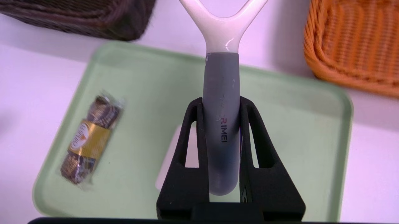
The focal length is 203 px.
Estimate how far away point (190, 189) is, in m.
0.069
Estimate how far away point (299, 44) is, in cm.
29.6
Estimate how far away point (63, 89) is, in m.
0.326
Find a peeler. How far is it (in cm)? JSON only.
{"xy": [221, 102], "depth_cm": 10.7}
